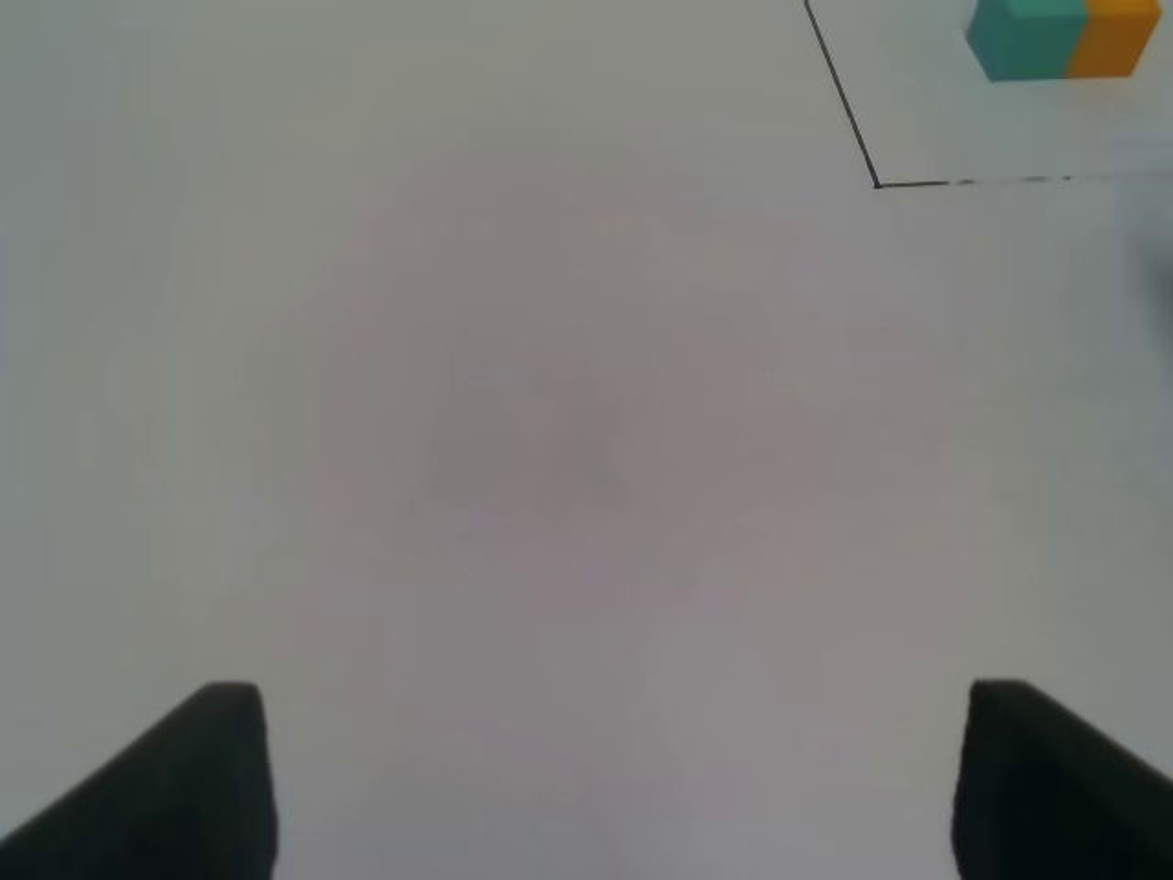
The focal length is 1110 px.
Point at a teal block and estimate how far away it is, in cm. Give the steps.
Pixel: (1019, 37)
Edge pixels: (968, 40), (1078, 40)
Apparent span = 1078 - 968 = 110 px
Actual span ~ 5.3 cm
Distance from the camera = focal length * actual span / apparent span = 1110 * 5.3 / 110 = 53.5 cm
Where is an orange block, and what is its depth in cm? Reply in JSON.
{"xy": [1118, 32], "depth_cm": 54.0}
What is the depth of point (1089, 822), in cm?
9.7
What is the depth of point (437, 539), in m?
0.39
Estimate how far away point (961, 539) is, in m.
0.40
